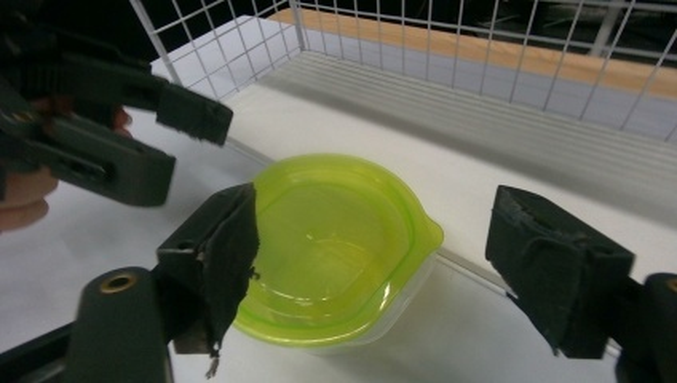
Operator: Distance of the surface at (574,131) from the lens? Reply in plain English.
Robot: I'd estimate 251 mm.
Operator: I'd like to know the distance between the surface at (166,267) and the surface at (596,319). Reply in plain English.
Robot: 86 mm or so.
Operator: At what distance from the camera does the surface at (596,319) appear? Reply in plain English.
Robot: Somewhere near 69 mm.
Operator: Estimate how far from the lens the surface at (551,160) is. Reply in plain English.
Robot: 235 mm.
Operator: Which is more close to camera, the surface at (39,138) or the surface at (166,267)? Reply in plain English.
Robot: The surface at (166,267), I think.
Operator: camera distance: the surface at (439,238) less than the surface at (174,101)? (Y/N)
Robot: Y
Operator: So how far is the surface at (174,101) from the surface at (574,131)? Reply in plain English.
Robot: The distance is about 269 mm.
